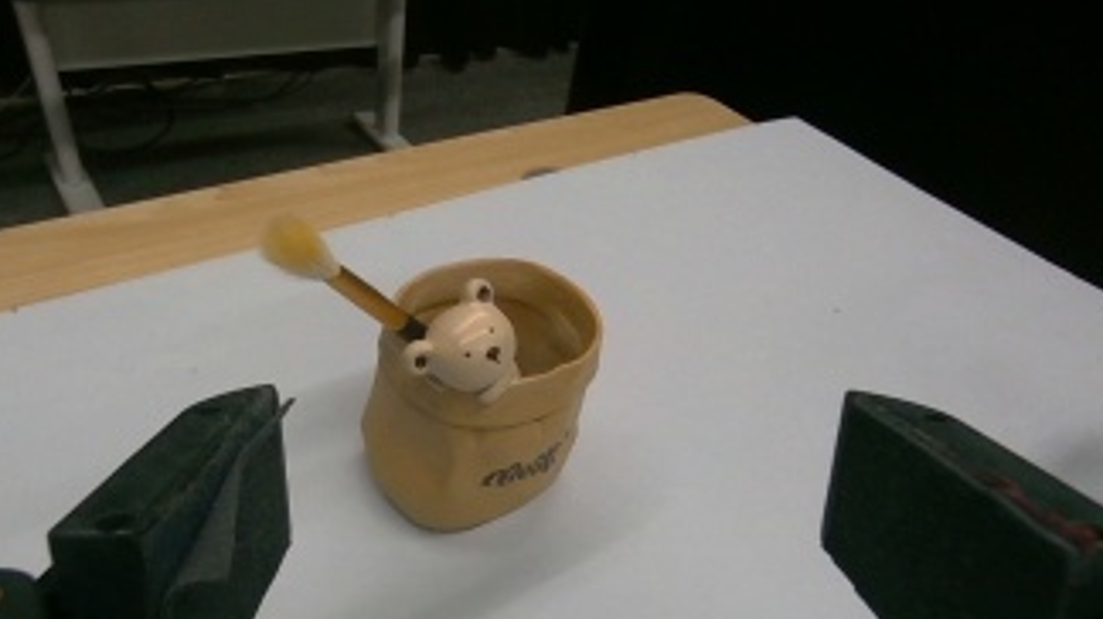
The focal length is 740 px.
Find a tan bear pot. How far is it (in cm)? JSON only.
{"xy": [464, 454], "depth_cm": 25.4}
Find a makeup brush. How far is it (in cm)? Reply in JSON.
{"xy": [294, 249], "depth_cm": 18.2}
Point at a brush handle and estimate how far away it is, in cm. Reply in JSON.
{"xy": [348, 287], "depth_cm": 20.2}
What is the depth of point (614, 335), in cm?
38.7
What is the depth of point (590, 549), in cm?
29.1
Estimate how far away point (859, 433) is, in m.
0.092
